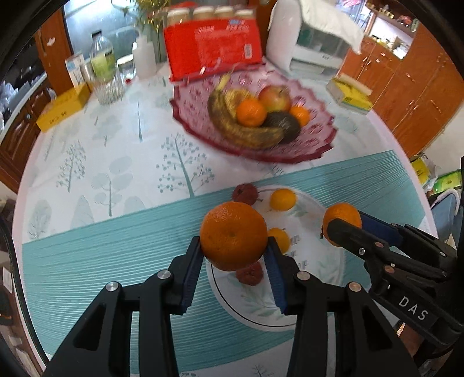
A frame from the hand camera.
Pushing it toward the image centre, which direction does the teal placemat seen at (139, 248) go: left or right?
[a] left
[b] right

b

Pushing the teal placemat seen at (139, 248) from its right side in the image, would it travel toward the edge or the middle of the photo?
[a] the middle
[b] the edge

b

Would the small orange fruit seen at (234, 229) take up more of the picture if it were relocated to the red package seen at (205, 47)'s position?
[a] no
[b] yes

a

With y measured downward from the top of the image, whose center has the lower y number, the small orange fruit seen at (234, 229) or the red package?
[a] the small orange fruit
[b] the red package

b

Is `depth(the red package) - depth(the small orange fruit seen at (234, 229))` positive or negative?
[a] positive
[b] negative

a

